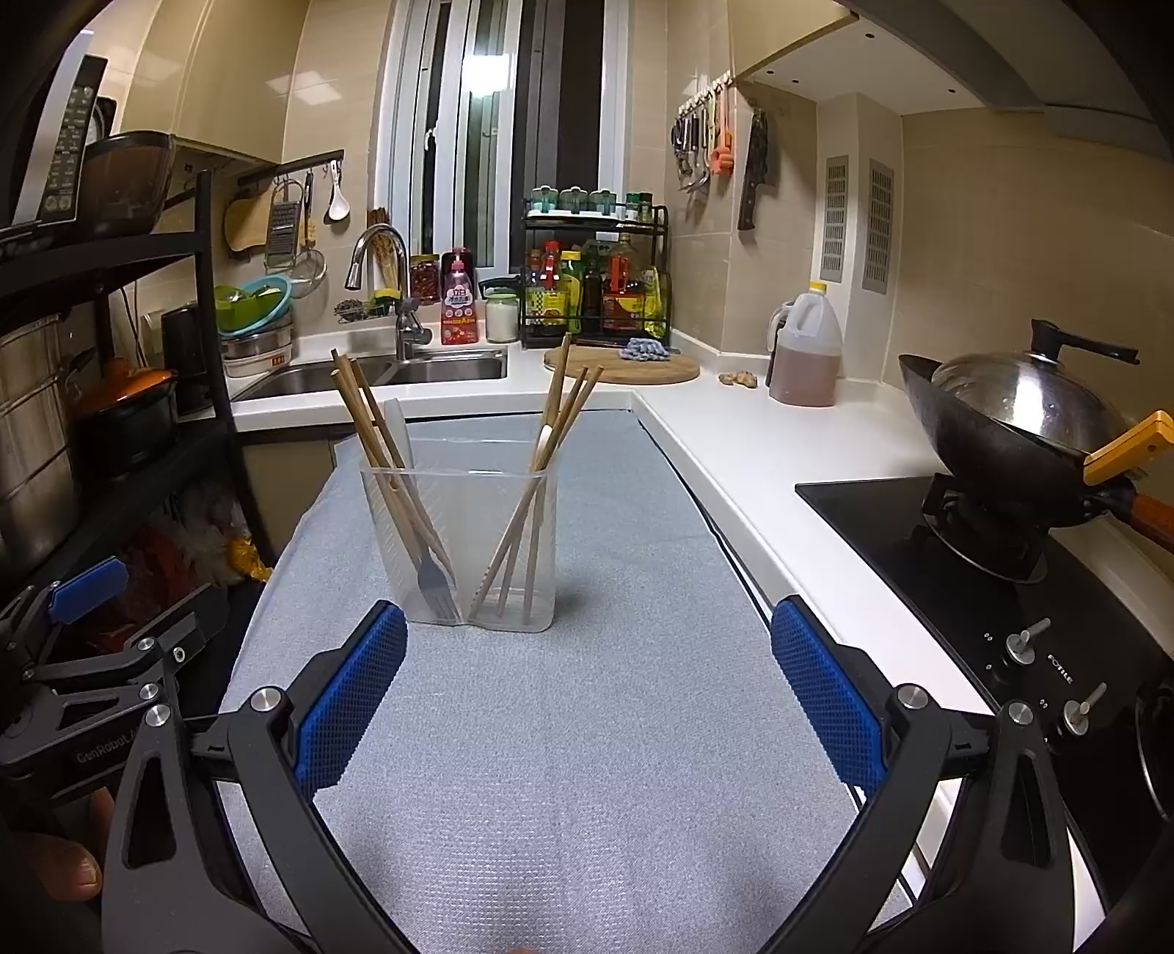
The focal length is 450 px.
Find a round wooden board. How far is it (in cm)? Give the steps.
Pixel: (679, 369)
Edges: (568, 361), (698, 374)
Apparent size = √((698 − 568)² + (374 − 361)²) = 131 px
Physical size ≈ 28.3 cm
Distance from the camera = focal length × physical size ÷ apparent size = 450 × 28.3 ÷ 131 = 97.2 cm
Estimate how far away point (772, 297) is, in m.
0.877
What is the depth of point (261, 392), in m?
0.869
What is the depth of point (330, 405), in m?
0.736
